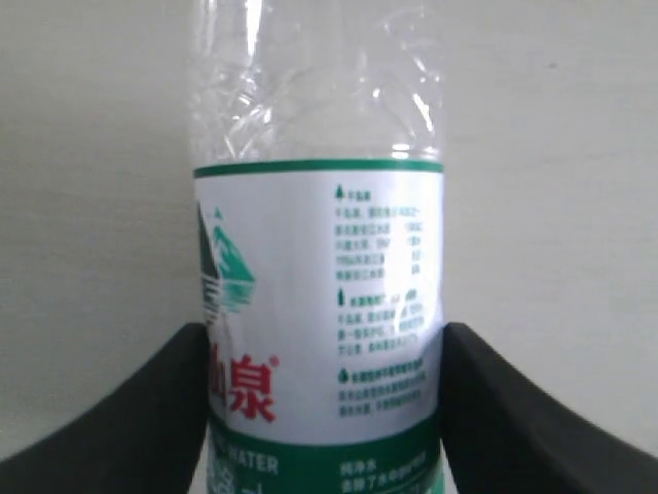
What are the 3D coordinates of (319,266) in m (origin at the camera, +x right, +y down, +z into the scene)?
(-0.001, 0.007, 0.087)

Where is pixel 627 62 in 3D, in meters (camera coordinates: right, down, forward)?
(0.100, -0.055, 0.171)

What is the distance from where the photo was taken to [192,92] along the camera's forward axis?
0.518 feet

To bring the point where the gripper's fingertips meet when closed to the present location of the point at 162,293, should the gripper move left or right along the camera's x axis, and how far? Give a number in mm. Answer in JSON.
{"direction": "left", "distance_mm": 53}

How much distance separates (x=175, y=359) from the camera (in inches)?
3.83

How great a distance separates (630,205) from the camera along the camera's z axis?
17.7 centimetres

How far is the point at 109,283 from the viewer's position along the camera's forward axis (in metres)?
0.162

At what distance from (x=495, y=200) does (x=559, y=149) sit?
0.028 meters

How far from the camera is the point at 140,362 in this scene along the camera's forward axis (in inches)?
6.53

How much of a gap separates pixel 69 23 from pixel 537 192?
0.158 meters

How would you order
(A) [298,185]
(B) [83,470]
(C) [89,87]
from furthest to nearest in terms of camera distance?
(C) [89,87] → (A) [298,185] → (B) [83,470]

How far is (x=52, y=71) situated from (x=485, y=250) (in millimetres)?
149

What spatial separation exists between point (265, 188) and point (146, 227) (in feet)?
0.290

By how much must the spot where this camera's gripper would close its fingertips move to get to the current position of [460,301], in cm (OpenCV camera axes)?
(4.6, -0.6, 5.5)

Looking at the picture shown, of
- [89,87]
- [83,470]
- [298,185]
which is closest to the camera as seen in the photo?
[83,470]

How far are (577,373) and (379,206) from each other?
0.136 m

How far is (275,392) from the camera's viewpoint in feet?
0.292

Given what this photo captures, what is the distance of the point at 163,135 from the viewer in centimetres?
15.9

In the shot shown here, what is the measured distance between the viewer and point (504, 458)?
81mm

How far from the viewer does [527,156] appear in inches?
6.75

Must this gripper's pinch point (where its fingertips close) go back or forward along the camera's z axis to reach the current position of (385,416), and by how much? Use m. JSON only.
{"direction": "back", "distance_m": 0.029}

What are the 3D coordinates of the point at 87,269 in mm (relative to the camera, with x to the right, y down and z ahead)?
(-76, 14, 161)

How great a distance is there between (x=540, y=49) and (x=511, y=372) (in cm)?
11.8

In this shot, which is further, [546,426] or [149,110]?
[149,110]

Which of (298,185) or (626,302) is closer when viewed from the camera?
(298,185)

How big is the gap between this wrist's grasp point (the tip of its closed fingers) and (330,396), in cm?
3.2

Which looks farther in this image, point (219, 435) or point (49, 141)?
point (49, 141)
